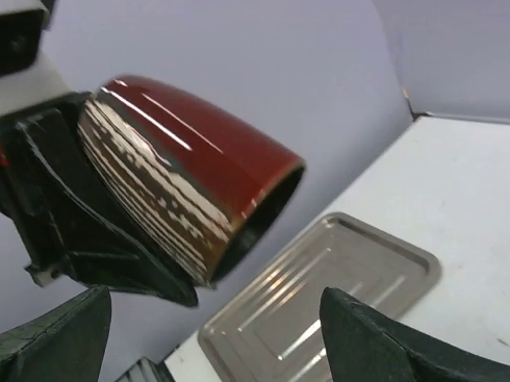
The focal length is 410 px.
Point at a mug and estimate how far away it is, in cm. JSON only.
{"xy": [196, 174], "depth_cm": 15.3}
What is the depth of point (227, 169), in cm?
15.0
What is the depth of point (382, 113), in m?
0.837
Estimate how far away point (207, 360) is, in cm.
68.5
